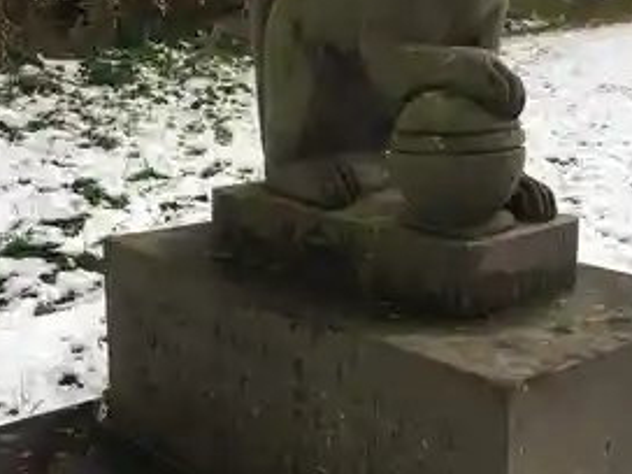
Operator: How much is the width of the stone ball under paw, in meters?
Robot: It's about 0.16 meters across.
